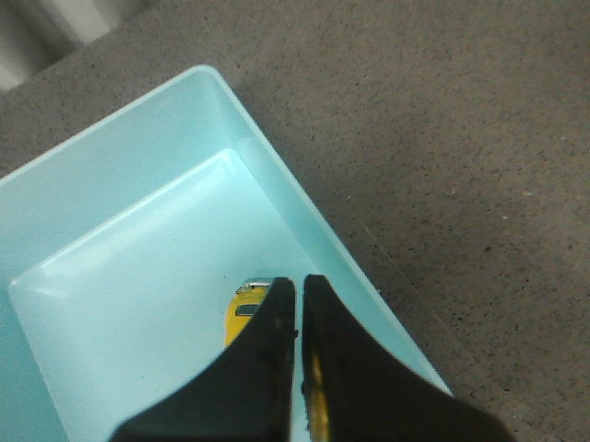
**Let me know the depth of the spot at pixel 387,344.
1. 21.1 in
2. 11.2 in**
2

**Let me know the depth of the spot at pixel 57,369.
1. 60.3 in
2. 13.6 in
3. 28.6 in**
2

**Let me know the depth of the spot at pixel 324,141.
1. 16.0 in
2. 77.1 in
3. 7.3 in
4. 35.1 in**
1

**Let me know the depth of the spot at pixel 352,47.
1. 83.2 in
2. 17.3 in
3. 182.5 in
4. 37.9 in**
2

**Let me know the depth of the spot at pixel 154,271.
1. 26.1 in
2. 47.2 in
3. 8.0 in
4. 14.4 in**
4

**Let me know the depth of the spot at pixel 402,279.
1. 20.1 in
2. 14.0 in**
2

